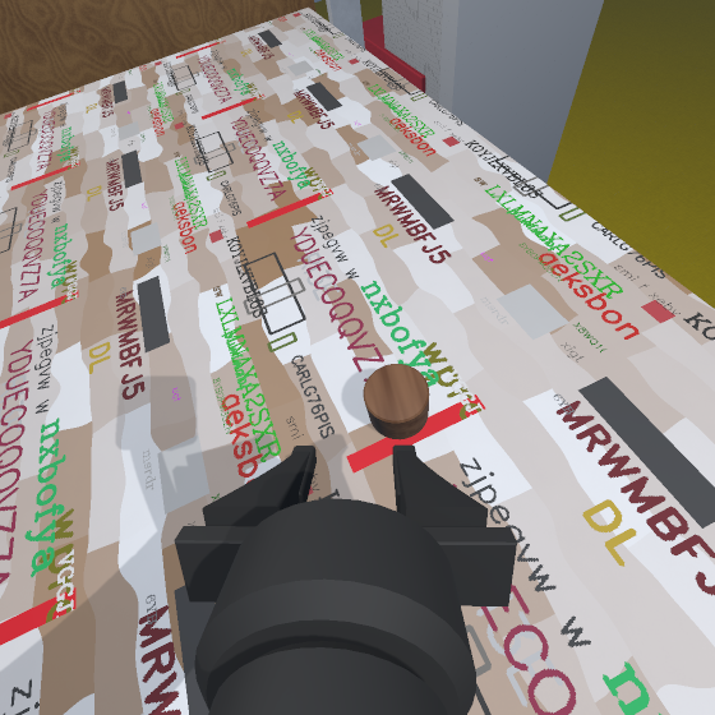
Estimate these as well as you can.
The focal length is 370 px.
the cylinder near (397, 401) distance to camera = 20.2 cm
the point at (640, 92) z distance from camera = 196.8 cm
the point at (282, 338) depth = 27.3 cm
